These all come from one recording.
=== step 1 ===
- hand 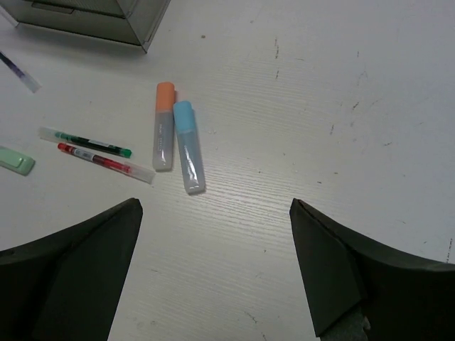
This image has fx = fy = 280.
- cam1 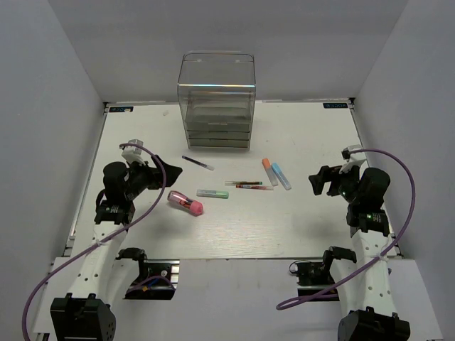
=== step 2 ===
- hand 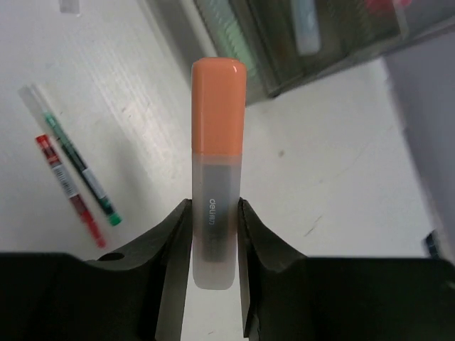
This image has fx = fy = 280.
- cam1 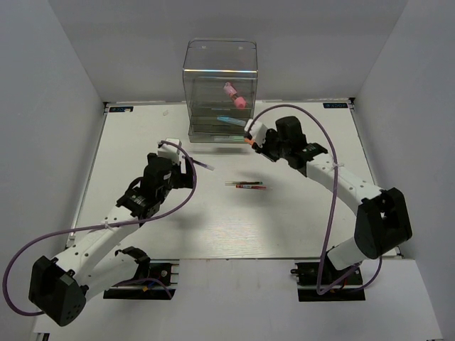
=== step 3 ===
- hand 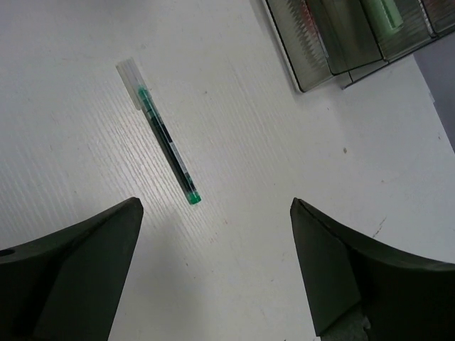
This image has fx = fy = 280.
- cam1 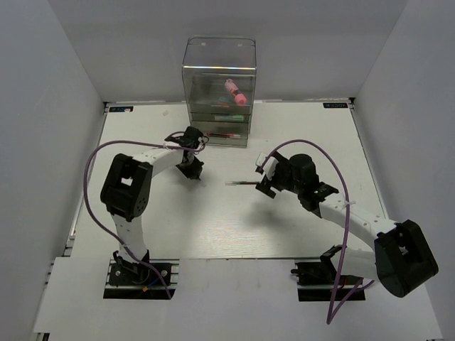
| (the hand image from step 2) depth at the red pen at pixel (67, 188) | 24.7 centimeters. |
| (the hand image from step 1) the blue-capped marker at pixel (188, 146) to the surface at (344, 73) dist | 22.0 centimeters. |
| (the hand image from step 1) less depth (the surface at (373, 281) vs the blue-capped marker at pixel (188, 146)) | The surface at (373, 281). |
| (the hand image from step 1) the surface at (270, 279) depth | 29.0 centimeters. |
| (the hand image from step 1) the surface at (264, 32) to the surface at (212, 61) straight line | 8.7 centimeters. |
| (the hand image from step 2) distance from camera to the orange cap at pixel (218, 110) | 12.1 centimeters. |
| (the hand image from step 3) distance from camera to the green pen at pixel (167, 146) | 24.6 centimeters. |
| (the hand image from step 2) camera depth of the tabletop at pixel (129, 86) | 26.9 centimeters. |
